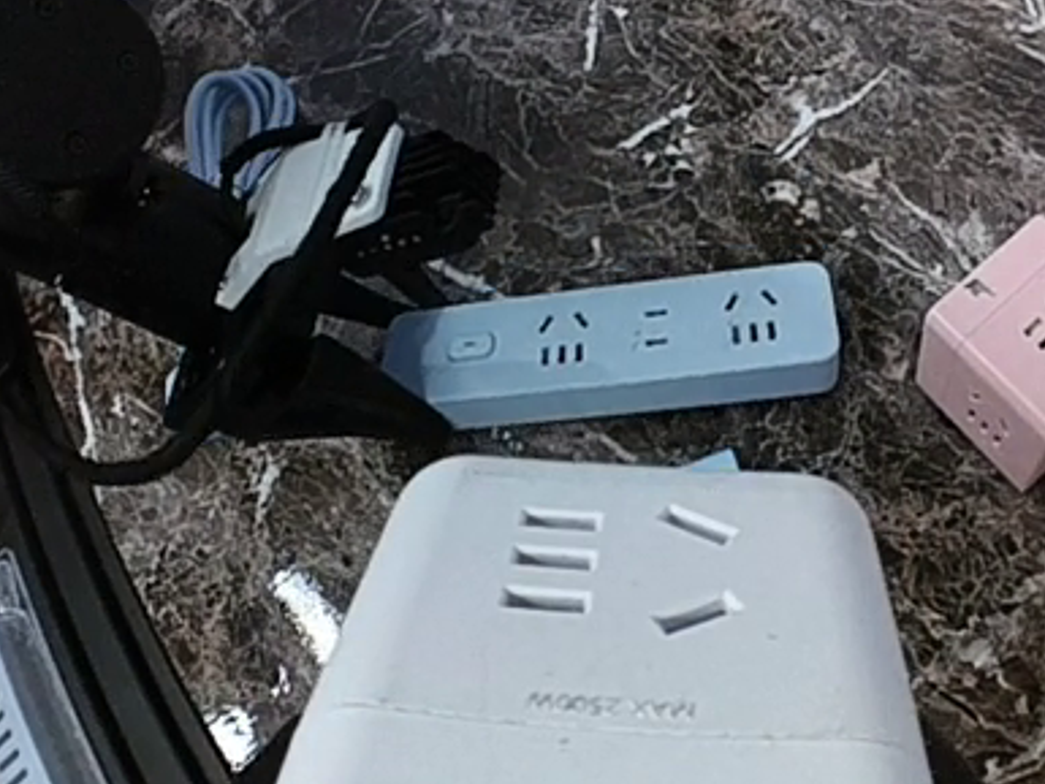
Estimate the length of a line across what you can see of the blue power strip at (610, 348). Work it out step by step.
Physical size ≈ 4.7 cm
Edges: (603, 289), (619, 413)
Size in the image = √((619 − 603)² + (413 − 289)²) = 125 px
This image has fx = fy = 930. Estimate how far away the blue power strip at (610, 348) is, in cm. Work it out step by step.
Distance from the camera = focal length × physical size ÷ size in the image = 930 × 4.7 ÷ 125 = 35.0 cm
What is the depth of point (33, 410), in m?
0.433
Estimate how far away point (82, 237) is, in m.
0.260
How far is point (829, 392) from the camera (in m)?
0.340
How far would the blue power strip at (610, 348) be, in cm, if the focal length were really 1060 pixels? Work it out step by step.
Distance from the camera = focal length × physical size ÷ size in the image = 1060 × 4.7 ÷ 125 = 39.9 cm
